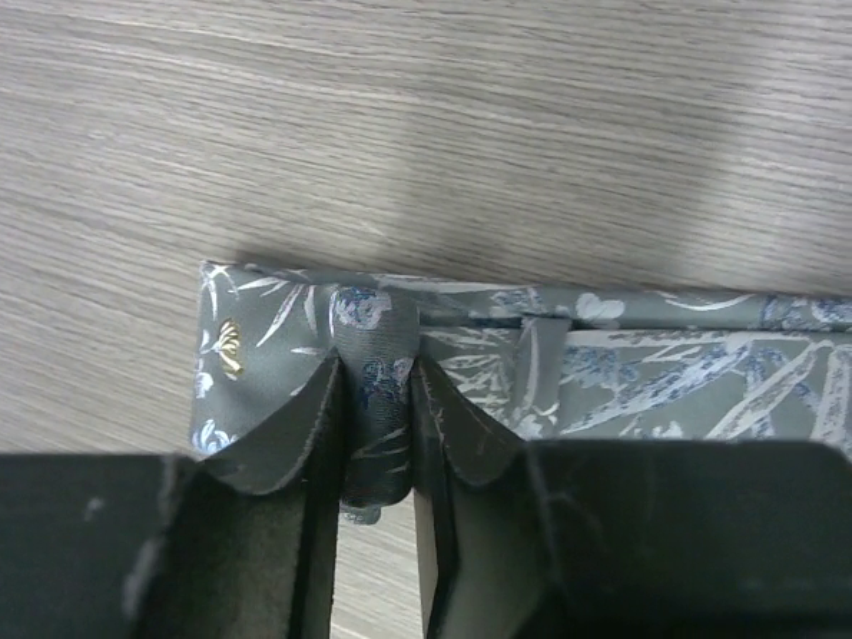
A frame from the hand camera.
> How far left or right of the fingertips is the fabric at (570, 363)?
right 5 cm
